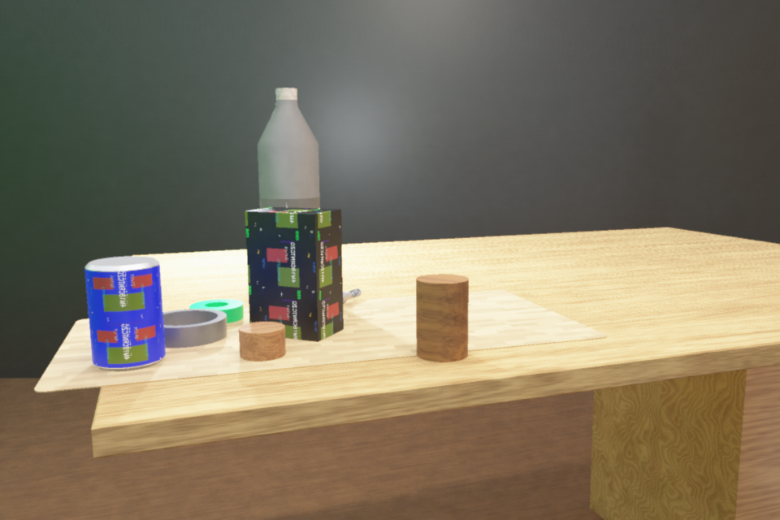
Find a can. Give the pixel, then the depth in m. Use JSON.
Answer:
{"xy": [125, 313], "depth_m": 0.701}

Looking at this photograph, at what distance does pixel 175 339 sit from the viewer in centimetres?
79.4

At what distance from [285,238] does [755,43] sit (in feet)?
9.619

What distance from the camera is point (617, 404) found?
190.9cm

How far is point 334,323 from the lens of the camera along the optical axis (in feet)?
2.778

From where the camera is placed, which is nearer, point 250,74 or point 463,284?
point 463,284

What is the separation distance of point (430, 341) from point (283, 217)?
22.8 centimetres

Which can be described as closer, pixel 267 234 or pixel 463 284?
pixel 463 284

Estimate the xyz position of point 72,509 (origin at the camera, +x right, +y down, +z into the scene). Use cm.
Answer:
(-95.8, 75.4, 208.9)

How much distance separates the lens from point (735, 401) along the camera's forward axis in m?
1.511

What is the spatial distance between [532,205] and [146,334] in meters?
2.603

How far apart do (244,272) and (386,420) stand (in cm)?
161.1

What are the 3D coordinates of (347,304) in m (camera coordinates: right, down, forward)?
(-0.062, 0.065, 1.013)

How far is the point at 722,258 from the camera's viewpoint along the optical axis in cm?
140.1

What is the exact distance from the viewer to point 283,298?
0.826 metres

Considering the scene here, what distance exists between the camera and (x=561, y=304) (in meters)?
1.007

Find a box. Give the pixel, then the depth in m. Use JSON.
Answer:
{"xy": [296, 270], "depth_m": 0.812}

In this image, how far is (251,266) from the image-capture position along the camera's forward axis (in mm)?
838

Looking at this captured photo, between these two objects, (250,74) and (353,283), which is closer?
(353,283)
